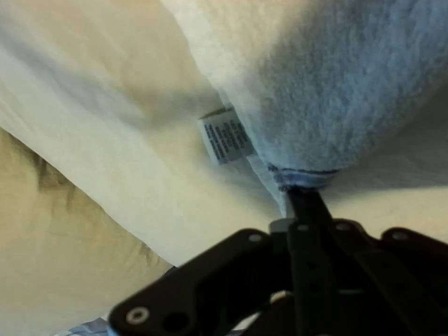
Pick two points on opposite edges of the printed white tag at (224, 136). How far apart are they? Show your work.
Physical span: about 2.6 cm
Endpoints: (213, 111), (235, 160)
Span in the image = sqrt((235 - 213)^2 + (160 - 111)^2) = 54 px
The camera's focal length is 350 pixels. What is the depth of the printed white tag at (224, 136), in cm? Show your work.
Distance = focal length * physical span / span in the image = 350 * 2.6 / 54 = 16.9 cm
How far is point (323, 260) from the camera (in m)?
0.100
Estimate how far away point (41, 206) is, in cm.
32.1
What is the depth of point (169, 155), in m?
0.205
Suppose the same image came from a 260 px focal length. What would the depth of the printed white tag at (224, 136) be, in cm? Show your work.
Distance = focal length * physical span / span in the image = 260 * 2.6 / 54 = 12.5 cm
